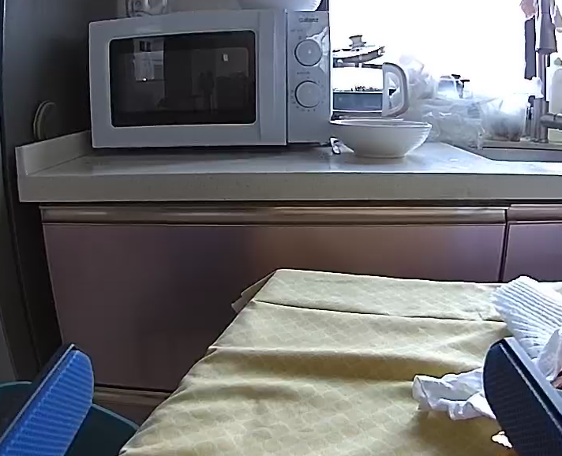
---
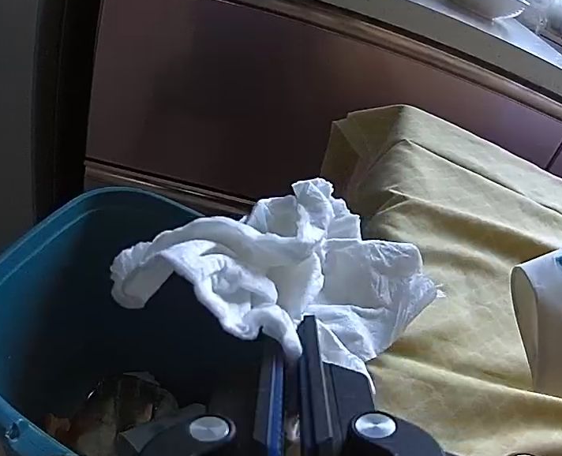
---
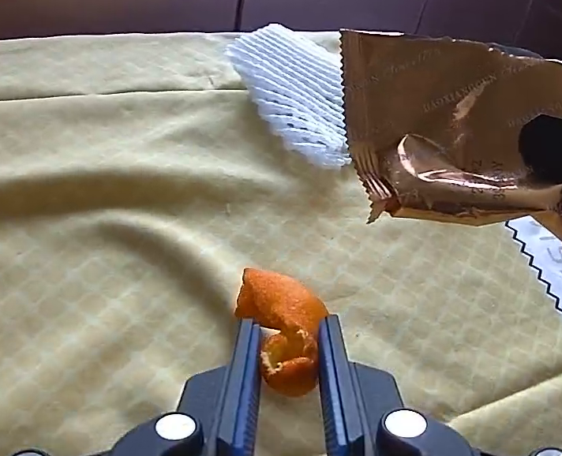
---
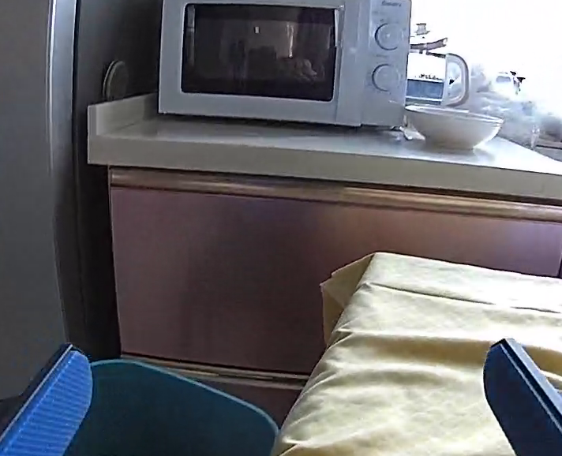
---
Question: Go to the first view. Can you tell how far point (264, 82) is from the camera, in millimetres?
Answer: ~806 mm.

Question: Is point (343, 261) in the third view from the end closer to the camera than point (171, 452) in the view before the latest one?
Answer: No.

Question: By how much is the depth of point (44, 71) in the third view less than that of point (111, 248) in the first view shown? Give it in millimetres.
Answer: 413 mm.

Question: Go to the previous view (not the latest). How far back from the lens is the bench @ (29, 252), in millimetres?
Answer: ~189 mm.

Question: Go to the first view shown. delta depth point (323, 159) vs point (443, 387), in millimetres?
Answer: ~502 mm.

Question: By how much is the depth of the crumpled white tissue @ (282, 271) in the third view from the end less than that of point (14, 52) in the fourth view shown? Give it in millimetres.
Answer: 401 mm.

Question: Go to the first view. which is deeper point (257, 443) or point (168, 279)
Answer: Point (168, 279).

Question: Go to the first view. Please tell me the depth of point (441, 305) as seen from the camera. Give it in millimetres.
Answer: ~436 mm.

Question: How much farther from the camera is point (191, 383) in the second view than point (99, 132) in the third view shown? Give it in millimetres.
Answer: 150 mm.

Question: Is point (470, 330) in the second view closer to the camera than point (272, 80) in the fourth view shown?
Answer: Yes.

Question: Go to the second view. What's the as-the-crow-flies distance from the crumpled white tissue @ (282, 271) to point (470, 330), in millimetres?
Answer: ~163 mm.

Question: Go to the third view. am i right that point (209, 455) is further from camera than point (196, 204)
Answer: No.

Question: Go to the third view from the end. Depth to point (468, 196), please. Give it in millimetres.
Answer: ~368 mm.

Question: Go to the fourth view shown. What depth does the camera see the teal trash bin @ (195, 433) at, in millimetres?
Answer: ~367 mm.

